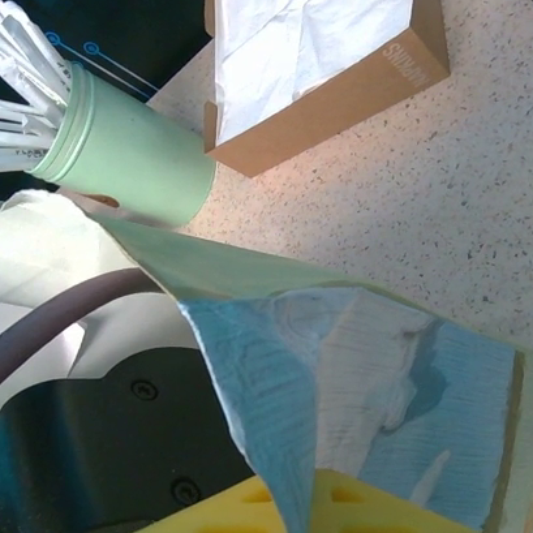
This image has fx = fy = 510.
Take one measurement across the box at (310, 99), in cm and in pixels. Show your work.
Actual size ≈ 21.0 cm
Edge pixels: (212, 155), (444, 25)
Apparent size = √((444 − 212)² + (155 − 25)²) = 266 px
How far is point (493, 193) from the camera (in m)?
0.32
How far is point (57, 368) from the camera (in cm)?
14.7
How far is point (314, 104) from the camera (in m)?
0.39
